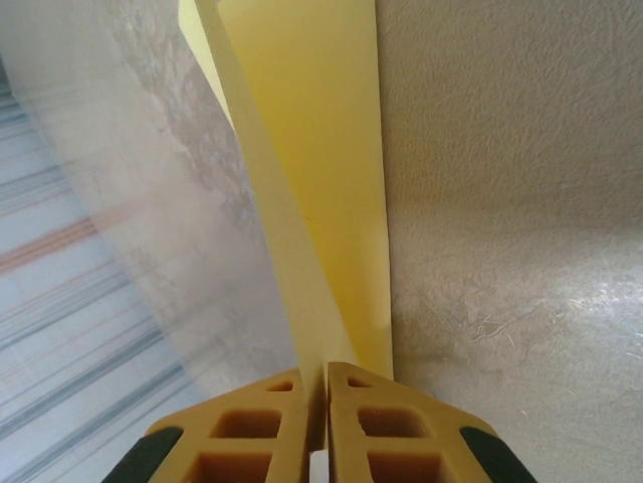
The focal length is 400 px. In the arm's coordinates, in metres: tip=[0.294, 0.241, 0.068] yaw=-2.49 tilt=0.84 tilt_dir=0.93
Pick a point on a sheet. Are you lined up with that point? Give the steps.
Sheet: pixel (322, 131)
Where the gripper would land, going straight down: (453, 271)
Gap right in the image ≈ -0.050 m
Gap up in the image ≈ 0.033 m
Image right, in the arm's axes = (cos(yaw), sin(yaw)) = (cos(-2.49), sin(-2.49)) = (-0.795, -0.606)
Image up, in the arm's axes = (-sin(yaw), cos(yaw)) = (0.606, -0.795)
Move = gap right × image right + gap up × image up = -0.050 × (-0.795, -0.606) + 0.033 × (0.606, -0.795) = (0.060, 0.004) m
New position = tip + move = (0.294, 0.241) + (0.060, 0.004) = (0.354, 0.245) m
Length of the move = √(0.060² + 0.004²) = 0.060 m
Lined up (within 0.02 m)? 0.060 ≥ 0.02, so no
